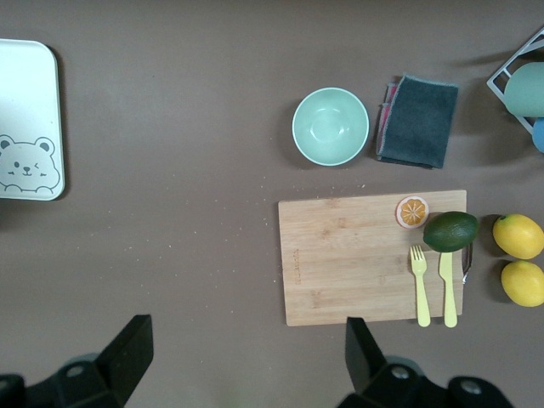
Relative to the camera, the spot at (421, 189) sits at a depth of 22.8 inches.
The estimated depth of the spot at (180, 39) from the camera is 21.4 inches.
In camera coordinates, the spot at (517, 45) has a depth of 21.1 inches.
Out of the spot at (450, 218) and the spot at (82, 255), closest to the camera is the spot at (450, 218).
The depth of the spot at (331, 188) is 22.9 inches.
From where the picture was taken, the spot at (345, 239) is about 23.0 inches away.
